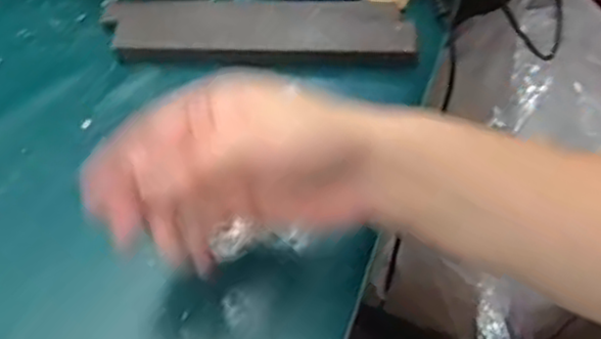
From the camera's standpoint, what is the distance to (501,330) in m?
0.633

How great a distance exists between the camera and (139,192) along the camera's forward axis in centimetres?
35.7

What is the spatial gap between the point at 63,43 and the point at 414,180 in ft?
0.961

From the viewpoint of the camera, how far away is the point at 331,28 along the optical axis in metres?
0.521

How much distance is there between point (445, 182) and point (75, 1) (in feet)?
1.095

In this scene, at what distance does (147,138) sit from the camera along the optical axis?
14.44 inches

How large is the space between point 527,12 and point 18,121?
484mm

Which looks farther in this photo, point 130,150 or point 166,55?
point 166,55

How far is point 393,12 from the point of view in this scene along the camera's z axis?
0.542 meters

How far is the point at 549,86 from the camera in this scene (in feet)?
2.307

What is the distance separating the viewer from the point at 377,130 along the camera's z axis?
0.364 meters

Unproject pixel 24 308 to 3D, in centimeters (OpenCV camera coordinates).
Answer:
(-15.4, 7.6, 43.5)

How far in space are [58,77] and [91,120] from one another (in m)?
0.047

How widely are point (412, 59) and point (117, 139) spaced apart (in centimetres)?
22.7

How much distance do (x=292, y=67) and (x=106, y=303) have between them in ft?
0.644

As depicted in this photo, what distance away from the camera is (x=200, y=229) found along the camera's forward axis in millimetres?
370

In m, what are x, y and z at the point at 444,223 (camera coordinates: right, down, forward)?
(0.074, 0.027, 0.394)

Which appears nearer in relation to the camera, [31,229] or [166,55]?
[31,229]

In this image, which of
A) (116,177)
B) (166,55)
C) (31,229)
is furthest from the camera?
(166,55)

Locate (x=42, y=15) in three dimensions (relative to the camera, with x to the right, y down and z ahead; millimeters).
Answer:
(-194, -115, 558)

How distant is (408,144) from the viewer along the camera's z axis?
370mm

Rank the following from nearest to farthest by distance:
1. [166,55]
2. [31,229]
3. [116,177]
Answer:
[116,177] < [31,229] < [166,55]
